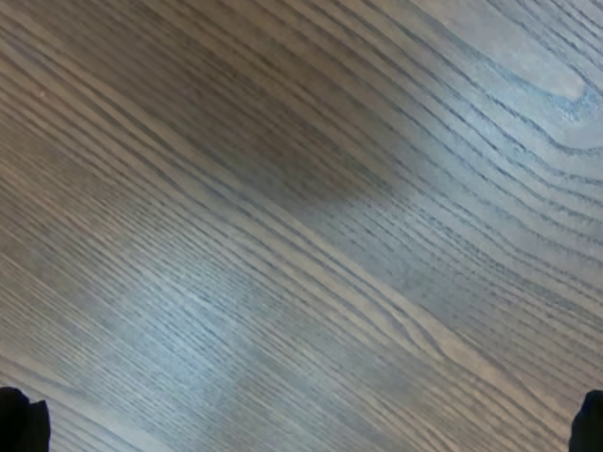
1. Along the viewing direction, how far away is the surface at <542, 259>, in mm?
248 millimetres.
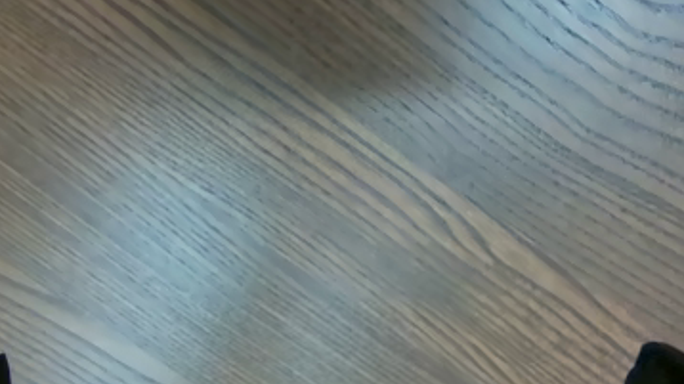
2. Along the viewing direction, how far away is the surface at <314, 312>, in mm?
292 millimetres.
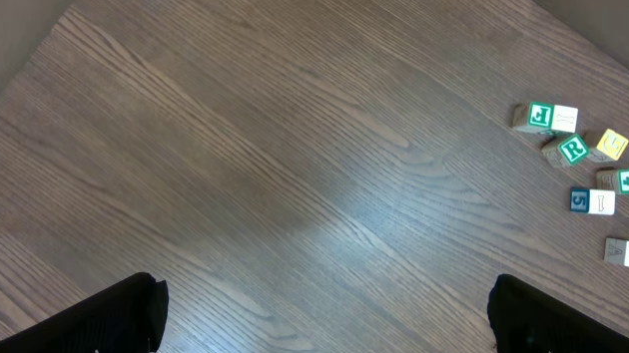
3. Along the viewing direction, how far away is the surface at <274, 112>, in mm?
425 millimetres.
